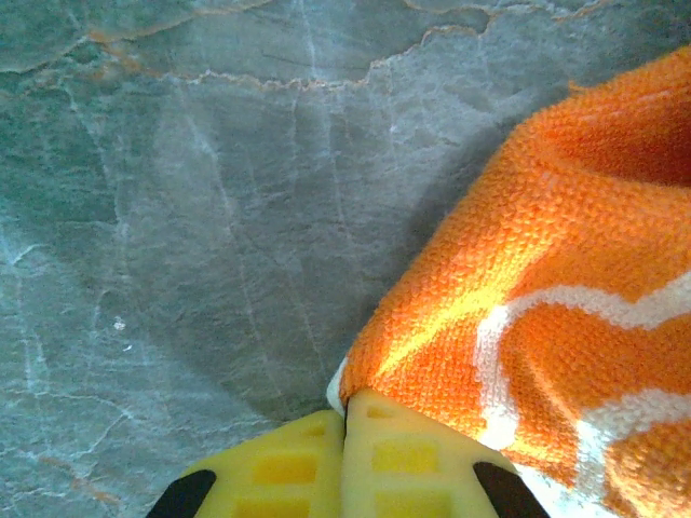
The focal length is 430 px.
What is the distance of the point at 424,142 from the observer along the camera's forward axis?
0.278 ft

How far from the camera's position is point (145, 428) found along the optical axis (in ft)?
0.296

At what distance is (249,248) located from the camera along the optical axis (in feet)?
0.279

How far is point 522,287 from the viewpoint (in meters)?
0.088

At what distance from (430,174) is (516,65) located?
0.027 m

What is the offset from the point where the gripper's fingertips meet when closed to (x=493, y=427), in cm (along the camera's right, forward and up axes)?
(3.3, 0.0, -0.3)

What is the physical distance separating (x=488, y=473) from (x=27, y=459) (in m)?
0.092

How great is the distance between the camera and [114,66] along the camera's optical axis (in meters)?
0.076

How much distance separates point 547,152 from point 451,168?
0.060 ft

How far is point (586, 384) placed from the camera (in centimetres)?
8.7

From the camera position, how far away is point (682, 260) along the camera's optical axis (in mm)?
81

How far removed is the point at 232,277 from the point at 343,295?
0.023m

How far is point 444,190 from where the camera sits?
3.42 inches

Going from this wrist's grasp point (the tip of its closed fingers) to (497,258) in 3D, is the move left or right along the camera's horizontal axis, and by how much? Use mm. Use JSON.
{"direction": "right", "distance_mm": 30}

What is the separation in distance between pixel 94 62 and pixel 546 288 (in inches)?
3.82

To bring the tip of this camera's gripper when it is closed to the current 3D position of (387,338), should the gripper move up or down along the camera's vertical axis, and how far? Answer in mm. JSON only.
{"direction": "up", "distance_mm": 19}

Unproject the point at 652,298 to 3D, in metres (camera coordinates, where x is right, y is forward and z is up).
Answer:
(0.063, 0.085, -0.008)

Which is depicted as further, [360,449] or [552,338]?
[552,338]

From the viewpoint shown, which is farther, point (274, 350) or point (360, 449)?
point (274, 350)

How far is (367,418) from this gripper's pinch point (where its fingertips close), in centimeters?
1.4

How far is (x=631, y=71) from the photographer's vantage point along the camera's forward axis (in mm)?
86

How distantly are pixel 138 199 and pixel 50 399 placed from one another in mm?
46

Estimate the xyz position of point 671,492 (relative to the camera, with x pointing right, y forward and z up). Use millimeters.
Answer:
(63, 81, -44)

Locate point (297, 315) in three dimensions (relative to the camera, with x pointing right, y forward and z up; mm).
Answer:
(-9, 89, -12)
